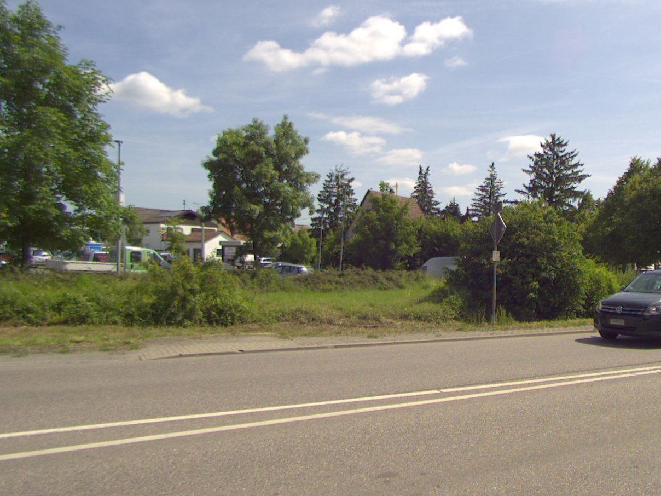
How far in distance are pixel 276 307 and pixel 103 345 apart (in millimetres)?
7109

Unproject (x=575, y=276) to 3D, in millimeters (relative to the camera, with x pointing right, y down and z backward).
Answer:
(9247, 1013, -19240)

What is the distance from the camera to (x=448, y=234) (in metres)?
49.6

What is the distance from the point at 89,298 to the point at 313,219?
59561 millimetres

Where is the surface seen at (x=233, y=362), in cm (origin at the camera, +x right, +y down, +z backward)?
(-142, 164, -826)

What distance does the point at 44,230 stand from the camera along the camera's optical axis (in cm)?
2041

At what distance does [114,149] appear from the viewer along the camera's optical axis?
75.5ft

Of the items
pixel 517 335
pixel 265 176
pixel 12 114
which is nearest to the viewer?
pixel 517 335

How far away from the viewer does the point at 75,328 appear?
13175mm

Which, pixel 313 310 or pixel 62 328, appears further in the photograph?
pixel 313 310

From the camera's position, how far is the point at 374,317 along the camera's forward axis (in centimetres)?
1723

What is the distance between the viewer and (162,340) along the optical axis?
1034 centimetres

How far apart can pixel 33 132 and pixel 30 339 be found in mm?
10520

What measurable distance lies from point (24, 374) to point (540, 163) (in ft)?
205

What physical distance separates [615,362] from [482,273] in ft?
40.6

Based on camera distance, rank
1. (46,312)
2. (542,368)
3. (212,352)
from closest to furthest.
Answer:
(542,368) → (212,352) → (46,312)

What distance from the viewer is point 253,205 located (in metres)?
24.9

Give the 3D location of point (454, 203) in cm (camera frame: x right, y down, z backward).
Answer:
(1653, -572, -7023)

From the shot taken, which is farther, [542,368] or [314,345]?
[314,345]

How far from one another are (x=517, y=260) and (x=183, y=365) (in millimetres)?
14456

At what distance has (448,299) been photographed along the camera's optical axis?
19.6 m

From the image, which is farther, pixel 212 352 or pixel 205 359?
pixel 212 352

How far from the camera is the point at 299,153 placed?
27.9 m
